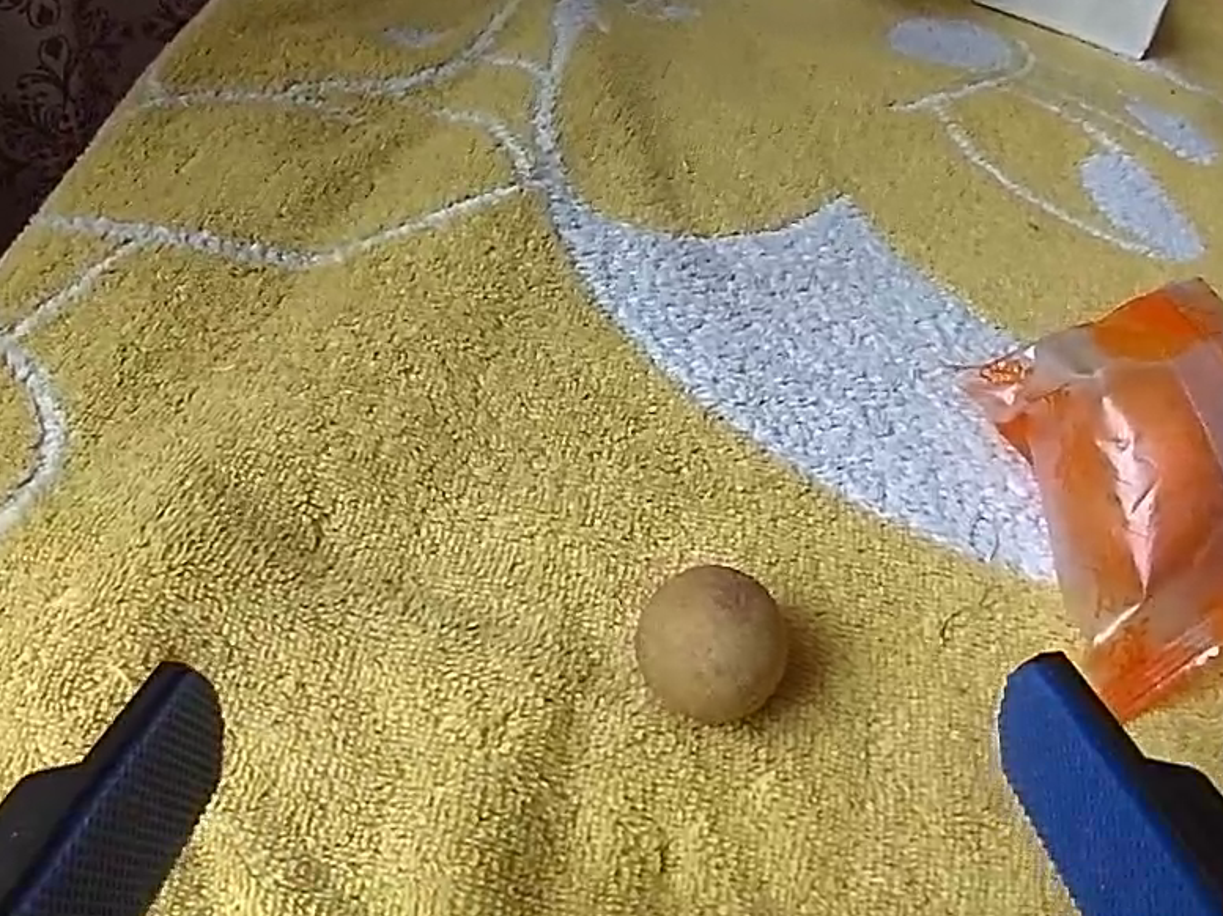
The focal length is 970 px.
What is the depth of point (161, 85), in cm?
29.6
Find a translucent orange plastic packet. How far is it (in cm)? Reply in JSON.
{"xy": [1181, 483], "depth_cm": 16.6}
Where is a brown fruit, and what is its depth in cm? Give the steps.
Location: (709, 633)
Endpoints: (641, 615), (783, 672)
Apparent size = √((783 - 641)² + (672 - 615)²) = 153 px
Actual size ≈ 2.6 cm
Distance from the camera = focal length · actual size / apparent size = 970 · 2.6 / 153 = 16.5 cm
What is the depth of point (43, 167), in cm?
50.2
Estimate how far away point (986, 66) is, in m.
0.36
